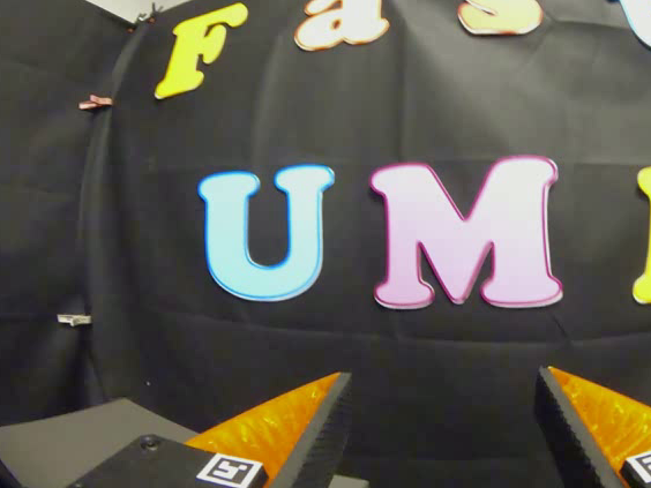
Please tell me the depth of point (391, 147) as seen from the camera. Give it in inches.
26.4 inches

how far away is point (420, 208) from the camera in this shot
Give it in inches.
25.4 inches

Between the cloth wall at (448, 96) and point (259, 38), what's closest to the camera?
the cloth wall at (448, 96)

What distance is point (313, 271) from the camera at? Give it in inches.
28.4 inches

Does point (595, 193) or point (354, 61) sit farther from the camera?
point (354, 61)

i need the depth for point (605, 272)
Give it in inches.
20.5 inches

